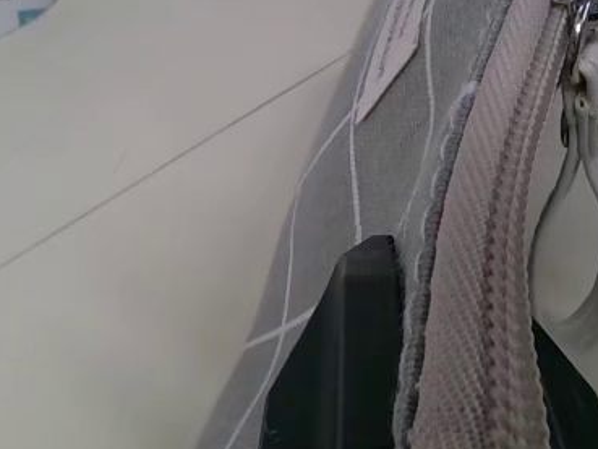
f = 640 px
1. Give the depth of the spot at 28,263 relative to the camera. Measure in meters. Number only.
0.249
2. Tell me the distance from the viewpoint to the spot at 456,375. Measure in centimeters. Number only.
6.0
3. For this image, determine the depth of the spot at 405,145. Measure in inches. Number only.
4.6
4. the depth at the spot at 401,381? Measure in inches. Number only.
2.5
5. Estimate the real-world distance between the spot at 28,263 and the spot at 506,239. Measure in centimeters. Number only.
22.1
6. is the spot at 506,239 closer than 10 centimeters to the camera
Yep.
